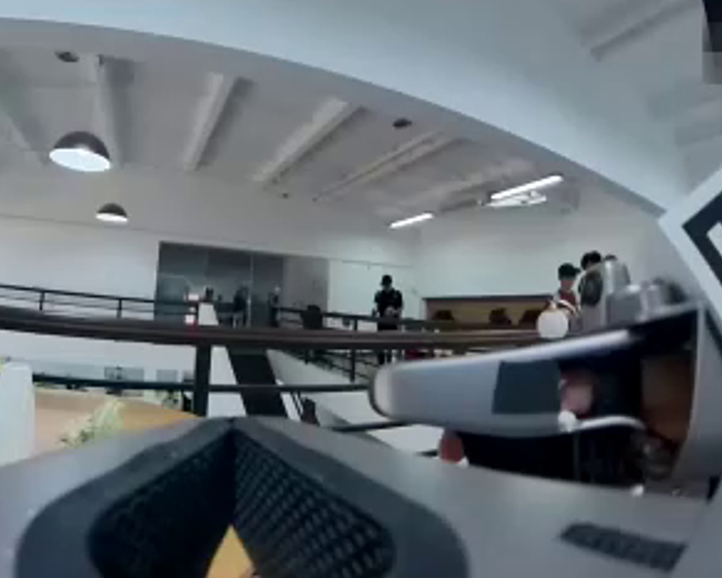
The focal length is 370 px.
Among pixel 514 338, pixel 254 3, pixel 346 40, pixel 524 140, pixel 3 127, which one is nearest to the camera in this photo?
pixel 254 3

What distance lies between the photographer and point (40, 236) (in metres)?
4.752

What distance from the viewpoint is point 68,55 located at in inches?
73.67

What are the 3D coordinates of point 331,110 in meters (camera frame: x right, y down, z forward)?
(-0.285, -2.286, 4.556)

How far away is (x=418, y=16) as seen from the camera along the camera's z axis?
6.155 ft

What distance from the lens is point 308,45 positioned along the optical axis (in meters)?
1.486

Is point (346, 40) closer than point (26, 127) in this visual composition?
Yes

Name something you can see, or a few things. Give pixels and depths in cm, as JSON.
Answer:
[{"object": "vase", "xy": [13, 415], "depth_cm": 38.2}]

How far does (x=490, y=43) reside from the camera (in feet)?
7.216

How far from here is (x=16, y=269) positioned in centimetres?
453.8

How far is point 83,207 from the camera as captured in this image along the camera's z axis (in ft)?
16.703

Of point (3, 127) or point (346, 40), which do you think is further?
point (3, 127)

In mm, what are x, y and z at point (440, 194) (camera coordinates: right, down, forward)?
(1493, -1685, 7010)

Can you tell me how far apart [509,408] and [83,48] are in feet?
5.968

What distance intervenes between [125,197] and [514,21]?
6131mm

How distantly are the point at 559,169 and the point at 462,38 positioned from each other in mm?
1268

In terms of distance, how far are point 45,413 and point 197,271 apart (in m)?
5.865

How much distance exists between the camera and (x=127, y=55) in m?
1.184
